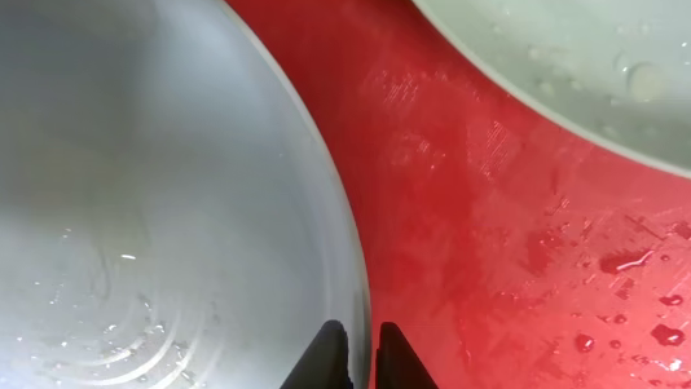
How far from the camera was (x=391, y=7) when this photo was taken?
9.3 centimetres

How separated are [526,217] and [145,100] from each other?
0.099 meters

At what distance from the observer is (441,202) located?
3.98 inches

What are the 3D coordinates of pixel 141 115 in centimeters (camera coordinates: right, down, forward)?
(-5.3, -2.1, 11.0)

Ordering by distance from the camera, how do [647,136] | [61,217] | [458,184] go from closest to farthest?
[647,136]
[458,184]
[61,217]

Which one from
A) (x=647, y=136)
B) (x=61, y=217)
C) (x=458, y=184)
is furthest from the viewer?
(x=61, y=217)

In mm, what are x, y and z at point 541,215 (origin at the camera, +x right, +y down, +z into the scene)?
(46, 5, 97)

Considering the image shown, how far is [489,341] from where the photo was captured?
0.107 m

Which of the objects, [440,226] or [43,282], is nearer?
[440,226]

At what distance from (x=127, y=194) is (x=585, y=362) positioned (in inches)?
5.02

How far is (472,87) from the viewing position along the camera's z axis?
0.093m

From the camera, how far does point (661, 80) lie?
3.19 inches

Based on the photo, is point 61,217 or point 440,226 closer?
point 440,226

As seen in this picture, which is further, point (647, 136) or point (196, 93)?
point (196, 93)

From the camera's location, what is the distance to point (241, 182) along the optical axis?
108 mm

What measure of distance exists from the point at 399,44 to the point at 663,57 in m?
0.053

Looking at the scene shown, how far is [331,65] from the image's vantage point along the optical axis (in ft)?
0.324

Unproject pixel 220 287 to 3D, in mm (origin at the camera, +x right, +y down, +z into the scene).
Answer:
(-34, 26, 117)

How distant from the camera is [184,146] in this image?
0.109m

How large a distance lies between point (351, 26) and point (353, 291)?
0.065 metres

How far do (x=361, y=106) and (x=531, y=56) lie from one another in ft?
0.125

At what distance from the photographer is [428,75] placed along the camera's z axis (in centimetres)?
9.5

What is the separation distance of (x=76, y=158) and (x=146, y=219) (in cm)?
2.6
